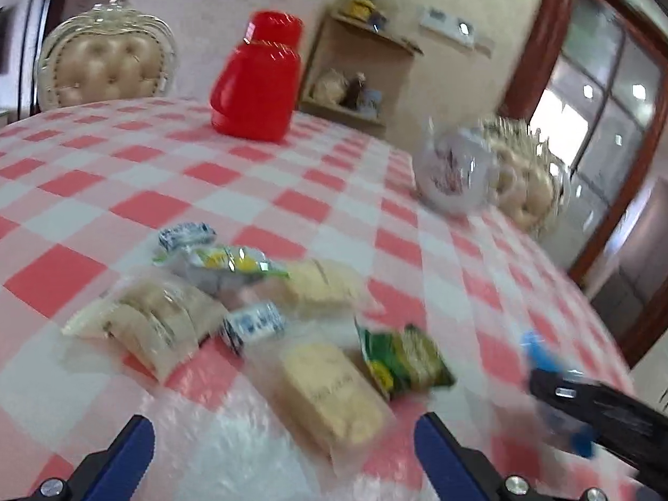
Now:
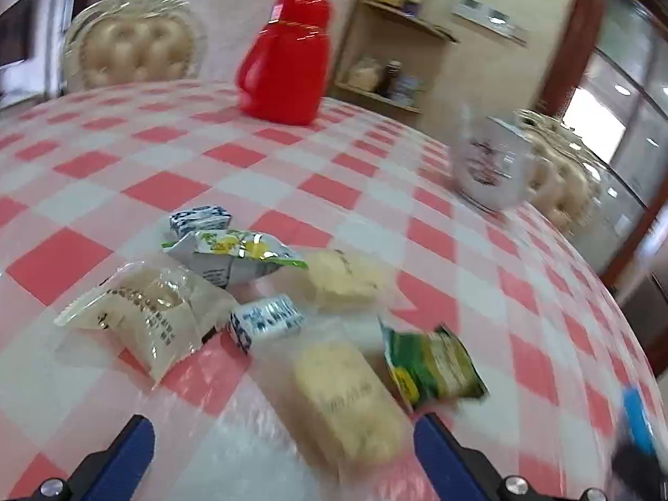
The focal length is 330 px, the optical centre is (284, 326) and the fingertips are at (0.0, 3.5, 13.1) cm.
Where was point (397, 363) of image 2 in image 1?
[372, 357]
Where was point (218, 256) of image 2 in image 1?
[210, 269]
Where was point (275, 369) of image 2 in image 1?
[265, 367]
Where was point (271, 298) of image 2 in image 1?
[256, 306]
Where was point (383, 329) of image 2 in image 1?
[358, 329]
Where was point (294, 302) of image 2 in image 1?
[277, 308]
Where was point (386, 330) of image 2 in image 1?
[360, 329]
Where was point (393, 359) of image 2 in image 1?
[369, 354]
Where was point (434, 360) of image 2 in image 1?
[405, 354]
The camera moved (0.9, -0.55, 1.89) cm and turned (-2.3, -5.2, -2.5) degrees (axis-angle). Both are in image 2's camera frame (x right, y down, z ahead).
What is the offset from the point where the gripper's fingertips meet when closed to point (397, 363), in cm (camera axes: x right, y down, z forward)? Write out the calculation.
Same point in image 1: (372, 357)
Lens distortion: small
Corrected for the turn = (372, 357) rotated by (2.3, 5.2, 2.5) degrees = (403, 349)
Disparity in y = 349 - 363 = -14 px
Pixels from centre = 349 - 326 = 23 px
Depth = (focal length * move down - pixels from centre * move ahead) / disparity = (330 * (-0.55) - 23 * 1.89) / (-14) = (-181.5 - 43.47) / (-14) = -224.97 / (-14) = 16.1 cm
Right of the camera: about 5.8 cm
Down from the camera: about 1.9 cm
Offset = (right, down, depth) - fingertips = (5.8, 1.9, 16.1) - (0.0, 3.5, 13.1) = (5.8, -1.6, 3.0) cm
If I closed now, would that point be between the fingertips? no
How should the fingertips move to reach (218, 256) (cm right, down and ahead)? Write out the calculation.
Same point in image 1: (210, 269)
Lens distortion: small
Corrected for the turn = (210, 269) rotated by (2.3, 5.2, 2.5) degrees = (243, 254)
Disparity in x = 243 - 218 = 25 px
Pixels from centre = 243 - 284 = -41 px
Depth = (focal length * move right - pixels from centre * move ahead) / disparity = (330 * 0.9 - (-41) * 1.89) / 25 = (297 - (-77.49)) / 25 = 374.49 / 25 = 15.0 cm
Right of the camera: about -3.1 cm
Down from the camera: about -3.3 cm
Offset = (right, down, depth) - fingertips = (-3.1, -3.3, 15.0) - (0.0, 3.5, 13.1) = (-3.1, -6.8, 1.9) cm
If I closed now, would that point be between the fingertips? no
